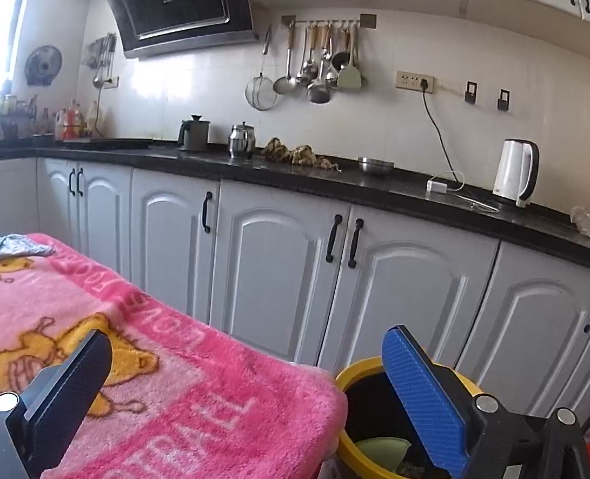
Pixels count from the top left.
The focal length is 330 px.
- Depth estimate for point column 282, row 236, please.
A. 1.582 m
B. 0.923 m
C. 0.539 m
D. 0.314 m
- B. 0.923 m
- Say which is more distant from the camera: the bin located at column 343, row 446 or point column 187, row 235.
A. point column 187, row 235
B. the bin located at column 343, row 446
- A. point column 187, row 235
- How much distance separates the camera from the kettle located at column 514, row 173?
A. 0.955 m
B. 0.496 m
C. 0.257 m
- A. 0.955 m
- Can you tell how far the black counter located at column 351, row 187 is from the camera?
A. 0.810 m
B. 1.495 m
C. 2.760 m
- A. 0.810 m
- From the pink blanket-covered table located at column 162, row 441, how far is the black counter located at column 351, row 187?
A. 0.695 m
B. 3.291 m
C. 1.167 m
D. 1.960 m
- A. 0.695 m
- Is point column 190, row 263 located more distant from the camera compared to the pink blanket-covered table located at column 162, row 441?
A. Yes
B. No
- A. Yes
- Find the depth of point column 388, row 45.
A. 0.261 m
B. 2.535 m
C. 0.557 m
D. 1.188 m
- D. 1.188 m
